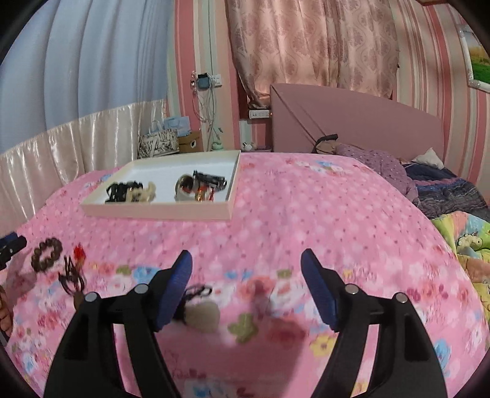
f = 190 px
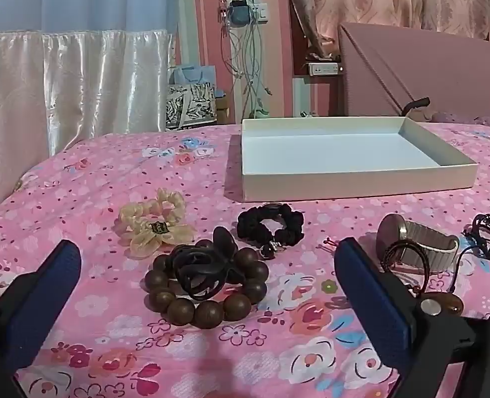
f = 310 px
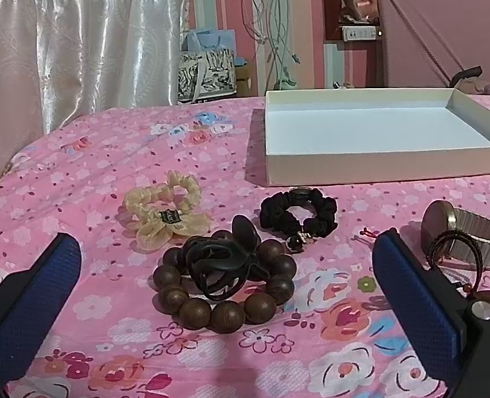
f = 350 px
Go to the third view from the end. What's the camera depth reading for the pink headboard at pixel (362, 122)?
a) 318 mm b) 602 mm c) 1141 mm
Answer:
c) 1141 mm
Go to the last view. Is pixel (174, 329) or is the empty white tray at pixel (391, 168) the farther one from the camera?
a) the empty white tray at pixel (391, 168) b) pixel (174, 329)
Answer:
a) the empty white tray at pixel (391, 168)
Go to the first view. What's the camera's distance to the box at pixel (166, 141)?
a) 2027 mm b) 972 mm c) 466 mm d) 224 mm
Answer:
b) 972 mm
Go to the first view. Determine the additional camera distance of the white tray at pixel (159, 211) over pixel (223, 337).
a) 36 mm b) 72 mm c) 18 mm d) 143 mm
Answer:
d) 143 mm
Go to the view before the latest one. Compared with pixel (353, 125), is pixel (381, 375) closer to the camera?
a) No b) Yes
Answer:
b) Yes
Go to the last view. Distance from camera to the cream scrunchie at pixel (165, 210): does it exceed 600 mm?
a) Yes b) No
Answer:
b) No
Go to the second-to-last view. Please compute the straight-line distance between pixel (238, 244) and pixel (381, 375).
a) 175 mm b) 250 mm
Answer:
a) 175 mm
